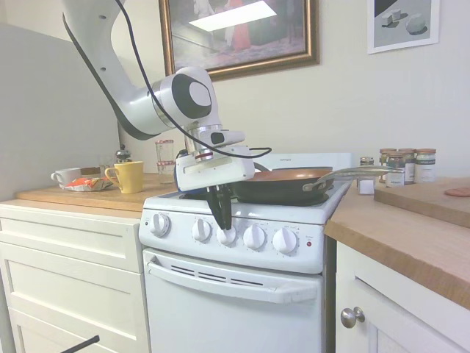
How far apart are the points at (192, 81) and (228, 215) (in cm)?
28.7
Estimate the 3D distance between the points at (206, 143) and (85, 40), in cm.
26.9
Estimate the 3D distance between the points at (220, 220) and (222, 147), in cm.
16.5
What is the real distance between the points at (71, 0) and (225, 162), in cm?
36.0
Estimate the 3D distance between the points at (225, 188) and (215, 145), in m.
0.10
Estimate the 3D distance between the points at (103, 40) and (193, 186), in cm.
32.9
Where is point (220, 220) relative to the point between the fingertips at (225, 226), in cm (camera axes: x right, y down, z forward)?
-0.9, -1.4, -0.5
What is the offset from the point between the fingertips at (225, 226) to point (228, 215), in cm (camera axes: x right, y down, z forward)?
0.7, -2.7, -0.6
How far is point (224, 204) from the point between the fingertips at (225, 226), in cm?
5.4
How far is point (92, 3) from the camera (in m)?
0.41
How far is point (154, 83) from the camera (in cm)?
53.9
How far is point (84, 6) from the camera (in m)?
0.42
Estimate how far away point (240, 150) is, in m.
0.57
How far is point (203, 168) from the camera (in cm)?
63.7
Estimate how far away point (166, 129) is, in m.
0.56
